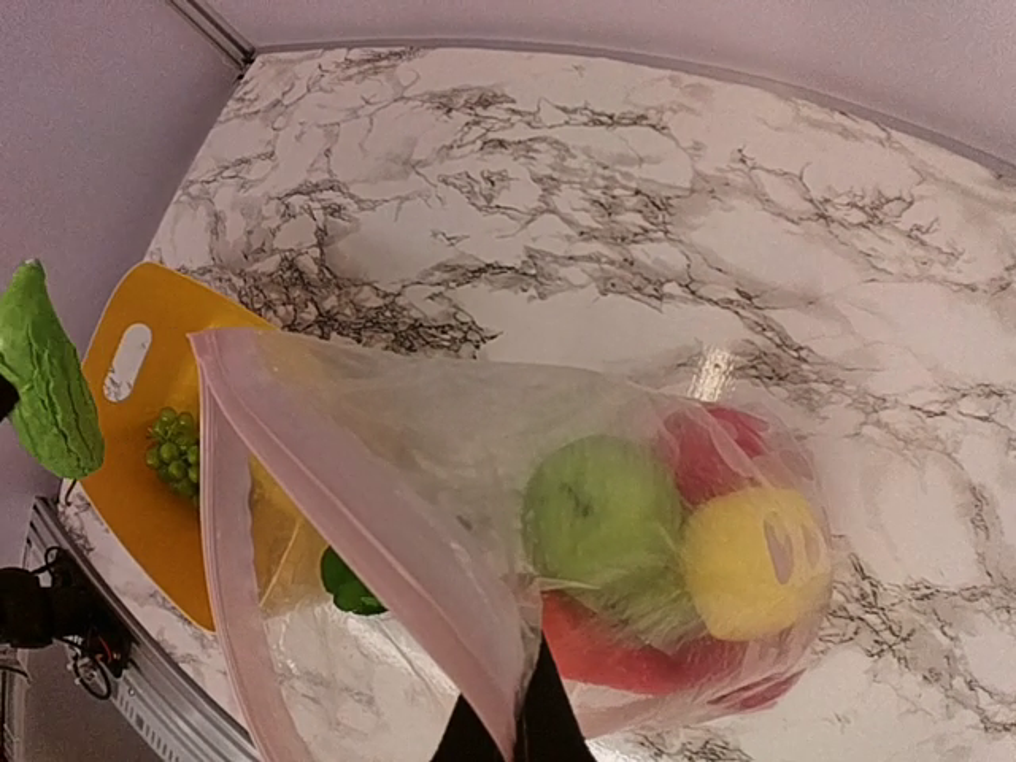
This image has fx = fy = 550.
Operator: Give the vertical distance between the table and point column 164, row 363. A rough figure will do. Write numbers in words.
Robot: Four centimetres.
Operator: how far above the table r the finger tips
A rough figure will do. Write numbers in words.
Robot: Twenty-seven centimetres.
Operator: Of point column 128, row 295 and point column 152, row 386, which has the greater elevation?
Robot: Point column 128, row 295.
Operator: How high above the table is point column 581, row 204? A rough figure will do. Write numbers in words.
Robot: Zero centimetres.
